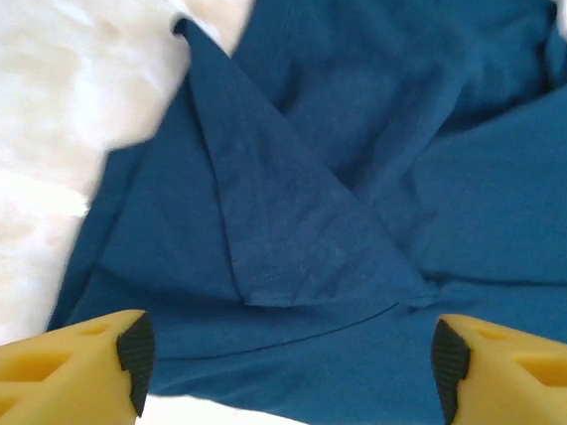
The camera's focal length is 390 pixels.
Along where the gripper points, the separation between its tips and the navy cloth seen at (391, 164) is 15.5 cm.
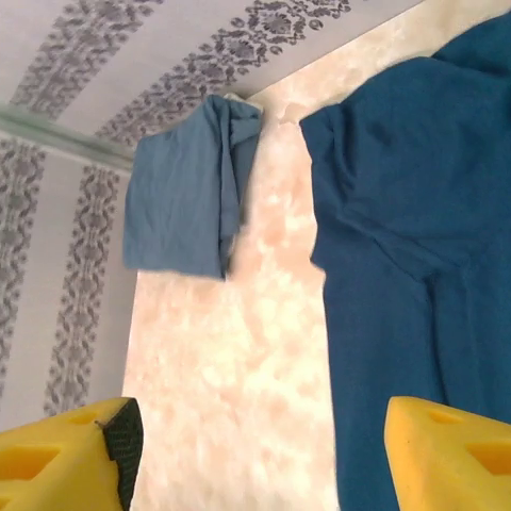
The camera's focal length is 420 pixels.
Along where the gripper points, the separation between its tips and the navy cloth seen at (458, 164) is 24.3 cm.
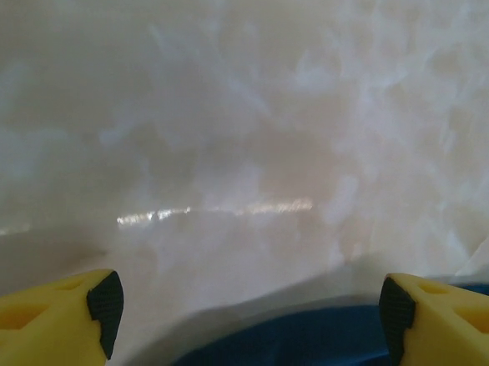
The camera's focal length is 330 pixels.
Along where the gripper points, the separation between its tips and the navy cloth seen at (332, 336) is 2.4 cm.
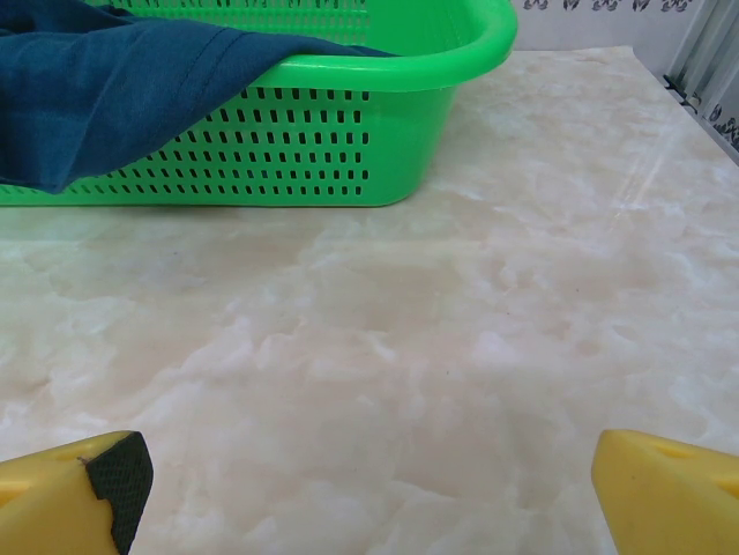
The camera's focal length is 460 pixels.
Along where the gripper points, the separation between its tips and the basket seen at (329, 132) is 14.8 cm.
